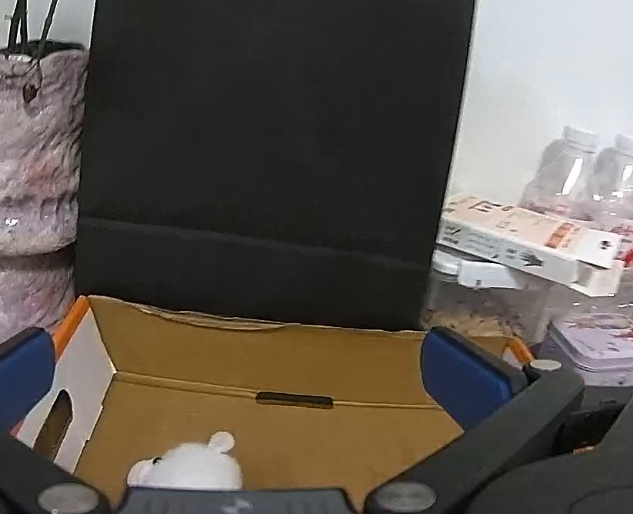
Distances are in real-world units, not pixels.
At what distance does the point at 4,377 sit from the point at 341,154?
0.961ft

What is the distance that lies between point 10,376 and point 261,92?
11.11 inches

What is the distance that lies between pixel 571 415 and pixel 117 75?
34.0cm

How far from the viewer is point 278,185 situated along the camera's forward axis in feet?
1.241

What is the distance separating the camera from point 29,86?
1.059 feet

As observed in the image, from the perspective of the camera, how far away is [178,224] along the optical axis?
385mm

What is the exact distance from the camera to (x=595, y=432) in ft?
0.302

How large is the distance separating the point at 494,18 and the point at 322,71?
0.202 meters

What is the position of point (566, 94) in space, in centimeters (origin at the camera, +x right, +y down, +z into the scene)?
(23.6, -14.2, 48.2)

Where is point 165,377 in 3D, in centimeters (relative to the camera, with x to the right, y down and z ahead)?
(-11.2, 9.3, 41.8)

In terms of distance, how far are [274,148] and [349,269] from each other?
0.326ft

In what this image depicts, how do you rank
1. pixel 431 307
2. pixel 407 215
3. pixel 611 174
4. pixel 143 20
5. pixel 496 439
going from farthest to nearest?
pixel 611 174 → pixel 431 307 → pixel 407 215 → pixel 143 20 → pixel 496 439

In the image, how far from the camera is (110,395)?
0.394m

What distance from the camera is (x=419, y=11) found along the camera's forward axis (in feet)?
1.096

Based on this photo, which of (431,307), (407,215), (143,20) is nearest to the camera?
(143,20)

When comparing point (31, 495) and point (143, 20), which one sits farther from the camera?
point (143, 20)

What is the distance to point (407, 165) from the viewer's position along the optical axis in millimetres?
373

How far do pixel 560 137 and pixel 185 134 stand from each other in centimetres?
34.5

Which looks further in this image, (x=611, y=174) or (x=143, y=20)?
(x=611, y=174)

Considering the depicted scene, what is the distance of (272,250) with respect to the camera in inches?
15.49

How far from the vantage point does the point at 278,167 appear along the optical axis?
14.73 inches

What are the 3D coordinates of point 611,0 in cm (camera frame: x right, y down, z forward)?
(28.7, -22.7, 44.8)

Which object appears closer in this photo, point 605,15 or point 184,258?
point 184,258
